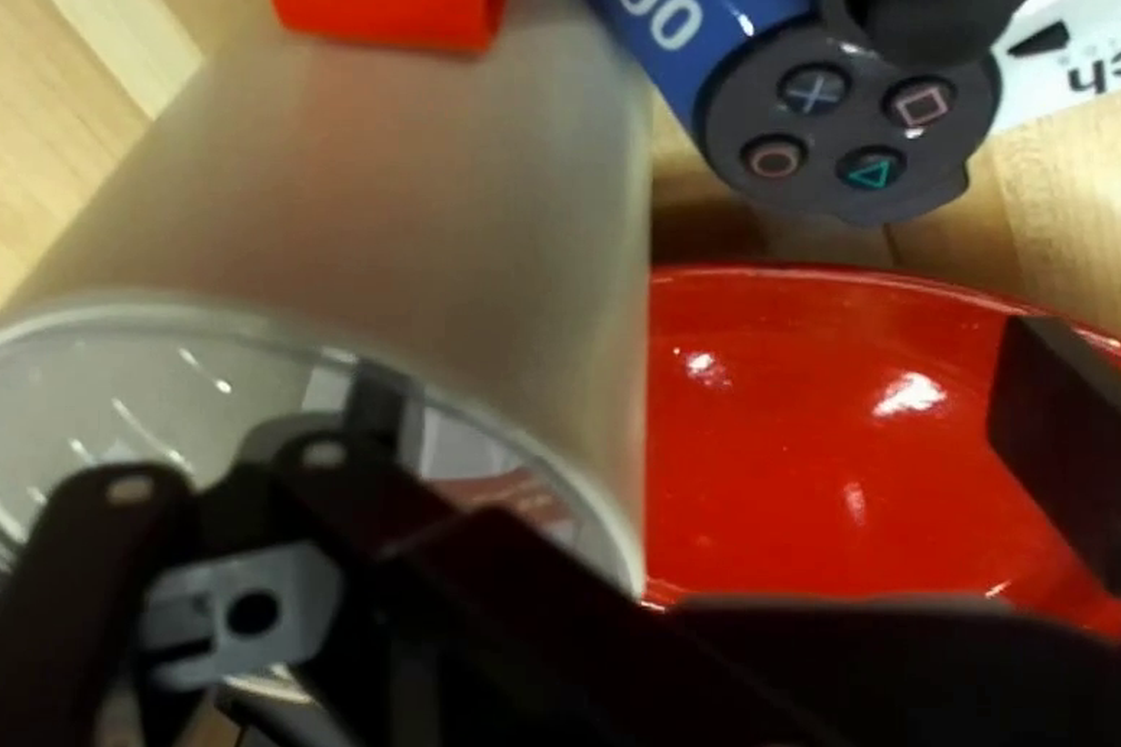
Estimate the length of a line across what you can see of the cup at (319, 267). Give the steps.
Physical size ~ 8.5 cm
Opposite edges: (39, 262), (647, 273)
Size in the image = sqrt((647 - 39)**2 + (273 - 262)**2) = 608 px
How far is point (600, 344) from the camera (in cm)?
14.0
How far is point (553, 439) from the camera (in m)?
0.122
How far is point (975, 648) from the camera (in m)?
0.089
